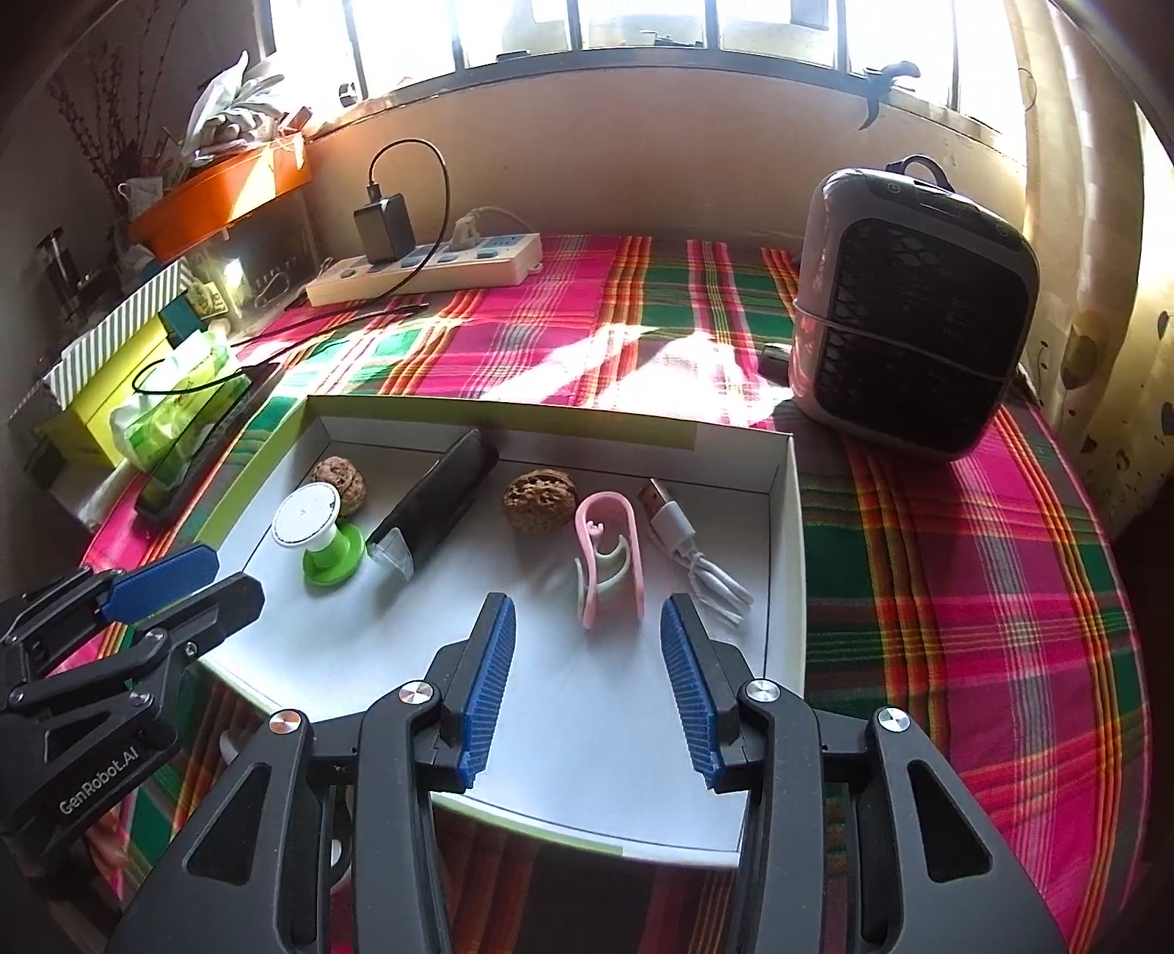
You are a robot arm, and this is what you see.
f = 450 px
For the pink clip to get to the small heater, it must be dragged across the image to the right.
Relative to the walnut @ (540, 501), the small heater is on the right in the image.
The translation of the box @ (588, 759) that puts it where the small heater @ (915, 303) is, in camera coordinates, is 13.5 cm to the right, 16.2 cm up and 1.3 cm forward.
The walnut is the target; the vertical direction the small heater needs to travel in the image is down.
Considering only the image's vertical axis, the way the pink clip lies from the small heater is down.
